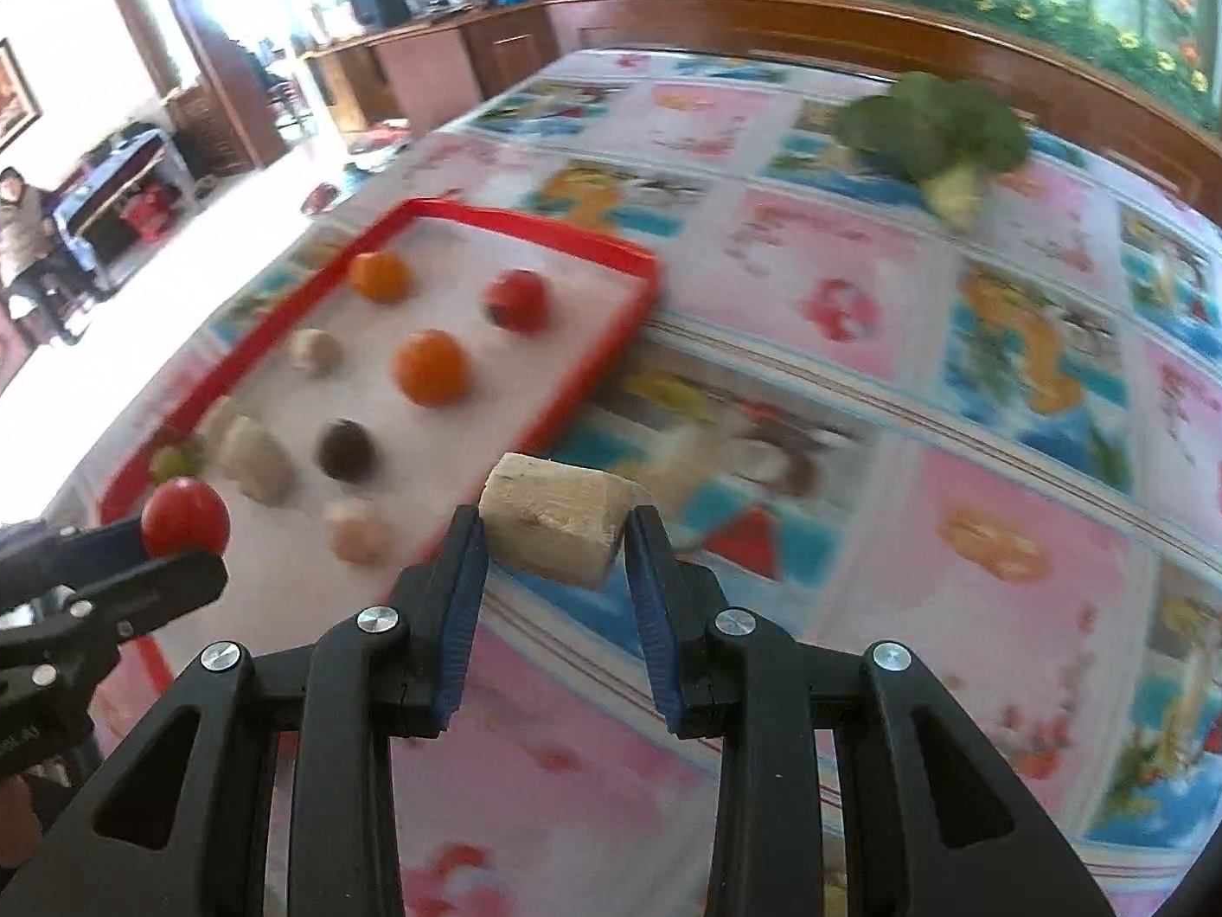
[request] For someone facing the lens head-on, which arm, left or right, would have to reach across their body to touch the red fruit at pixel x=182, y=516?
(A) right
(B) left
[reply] (B)
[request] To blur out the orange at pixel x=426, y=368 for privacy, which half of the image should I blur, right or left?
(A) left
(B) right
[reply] (A)
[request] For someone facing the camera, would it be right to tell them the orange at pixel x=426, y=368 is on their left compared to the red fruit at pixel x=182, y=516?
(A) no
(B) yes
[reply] (B)
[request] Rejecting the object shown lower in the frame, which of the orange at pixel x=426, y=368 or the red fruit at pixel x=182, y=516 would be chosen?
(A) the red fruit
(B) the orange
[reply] (B)
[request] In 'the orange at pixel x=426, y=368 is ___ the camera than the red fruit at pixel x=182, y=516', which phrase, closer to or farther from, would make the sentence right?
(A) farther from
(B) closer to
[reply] (A)
